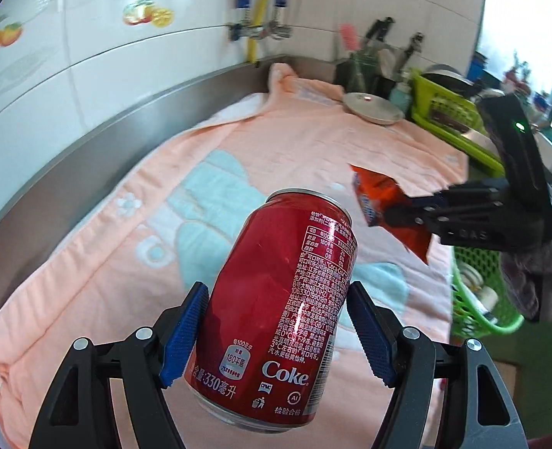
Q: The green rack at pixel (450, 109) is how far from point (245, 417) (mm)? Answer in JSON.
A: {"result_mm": 708}
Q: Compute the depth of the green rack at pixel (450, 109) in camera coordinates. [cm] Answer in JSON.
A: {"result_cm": 44.5}
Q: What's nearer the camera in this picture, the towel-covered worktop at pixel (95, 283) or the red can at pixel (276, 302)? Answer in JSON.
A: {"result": "red can"}
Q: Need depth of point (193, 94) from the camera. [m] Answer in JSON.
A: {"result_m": 0.375}
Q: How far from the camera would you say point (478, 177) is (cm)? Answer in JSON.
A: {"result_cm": 47.2}
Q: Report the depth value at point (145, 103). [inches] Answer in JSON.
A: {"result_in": 11.8}
